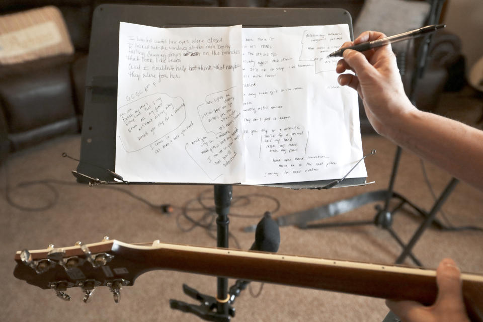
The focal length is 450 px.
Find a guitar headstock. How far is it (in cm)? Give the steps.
Location: (77, 268)
Opposite edges: (15, 266), (144, 270)
Span in pixels = √((144 − 15)² + (270 − 266)²) = 129 px
Physical span ≈ 17.7 cm
Depth = focal length × physical span / span in pixels = 450 × 17.7 / 129 = 61.7 cm
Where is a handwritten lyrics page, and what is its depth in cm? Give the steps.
Location: (179, 105)
Opposite edges: (177, 28), (182, 180)
Span in pixels = √((182 − 177)² + (180 − 28)²) = 152 px
Physical span ≈ 24.0 cm
Depth = focal length × physical span / span in pixels = 450 × 24.0 / 152 = 71.1 cm
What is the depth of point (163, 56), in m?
0.721
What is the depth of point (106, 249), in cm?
60.9
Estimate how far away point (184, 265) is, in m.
0.632
